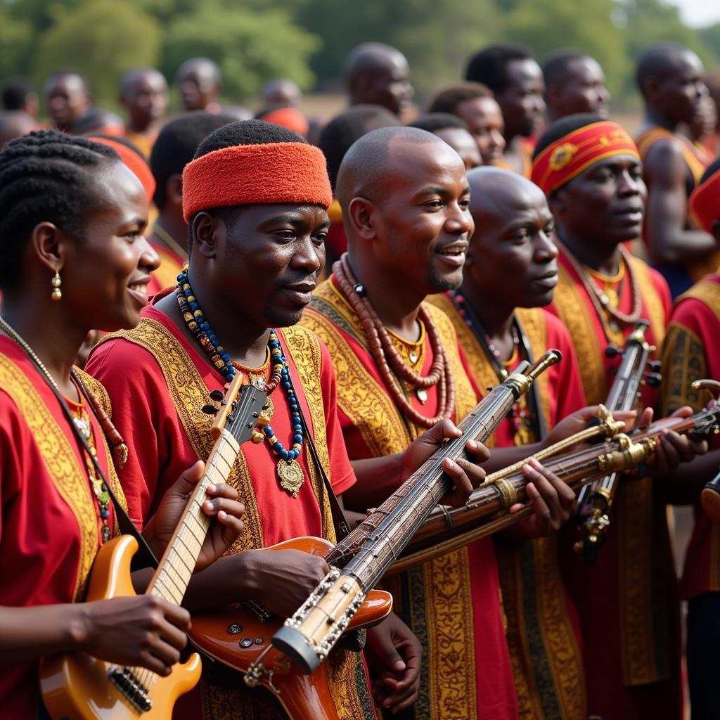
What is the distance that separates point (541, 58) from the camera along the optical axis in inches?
2975

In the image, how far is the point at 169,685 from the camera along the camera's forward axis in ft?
9.41

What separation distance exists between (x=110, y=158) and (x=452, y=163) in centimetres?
166

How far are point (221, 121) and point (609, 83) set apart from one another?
256 feet

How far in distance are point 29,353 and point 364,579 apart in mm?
1052

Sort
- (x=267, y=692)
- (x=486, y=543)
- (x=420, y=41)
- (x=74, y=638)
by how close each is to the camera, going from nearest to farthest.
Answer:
(x=74, y=638), (x=267, y=692), (x=486, y=543), (x=420, y=41)

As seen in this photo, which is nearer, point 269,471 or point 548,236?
point 269,471

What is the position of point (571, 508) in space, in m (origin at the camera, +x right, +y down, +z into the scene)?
(0.78, 0.55, 4.33)

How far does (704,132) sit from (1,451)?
27.6 feet

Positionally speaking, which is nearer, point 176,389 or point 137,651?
point 137,651

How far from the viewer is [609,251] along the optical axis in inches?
230

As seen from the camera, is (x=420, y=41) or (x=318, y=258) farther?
(x=420, y=41)

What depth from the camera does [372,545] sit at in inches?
128

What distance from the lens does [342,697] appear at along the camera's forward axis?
11.2ft

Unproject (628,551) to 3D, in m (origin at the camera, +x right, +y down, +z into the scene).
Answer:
(1.22, 0.87, 5.32)

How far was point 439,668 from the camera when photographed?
4.19m

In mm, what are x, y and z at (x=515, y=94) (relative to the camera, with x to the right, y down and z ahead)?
(1151, -1971, 8656)

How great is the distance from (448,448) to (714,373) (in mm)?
1606

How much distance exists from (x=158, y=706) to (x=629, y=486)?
303 centimetres

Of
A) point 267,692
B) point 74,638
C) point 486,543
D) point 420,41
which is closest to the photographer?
point 74,638

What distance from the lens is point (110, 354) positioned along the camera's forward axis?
3.31 meters

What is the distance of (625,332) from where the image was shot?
571 cm

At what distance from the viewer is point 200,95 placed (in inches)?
526
